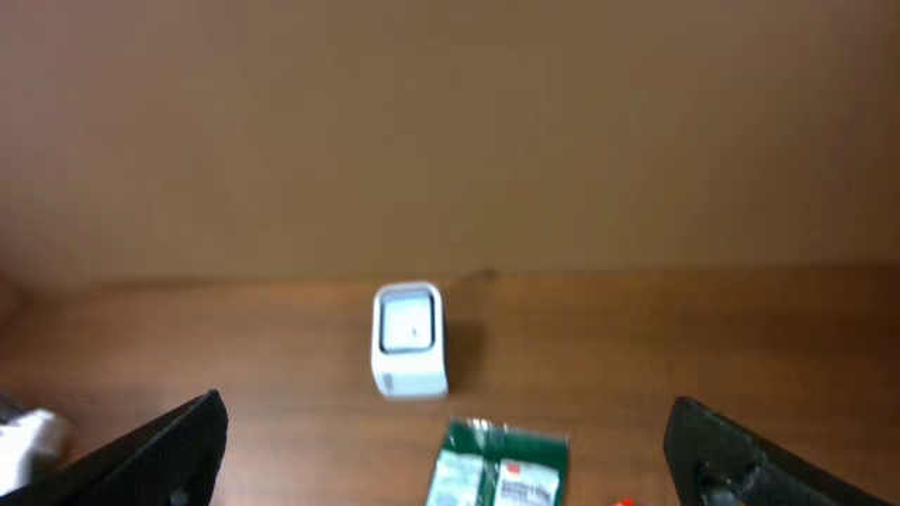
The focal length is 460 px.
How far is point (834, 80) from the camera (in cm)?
45.6
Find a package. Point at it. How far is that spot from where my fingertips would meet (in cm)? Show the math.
Where the fingertips would meet: at (444, 418), depth ≈ 9.5 cm
Package: at (501, 465), depth ≈ 49.8 cm
Ahead = object depth - fingertip depth = 49.8 - 9.5 = 40.3 cm
Right of the fingertips ≈ 6.1 cm
Down from the fingertips ≈ 20.0 cm
Distance = √(ahead² + right² + down²) = √(40.3² + 6.1² + 20.0²) = 45.4 cm
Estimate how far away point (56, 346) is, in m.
0.775
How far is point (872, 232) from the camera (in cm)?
57.9
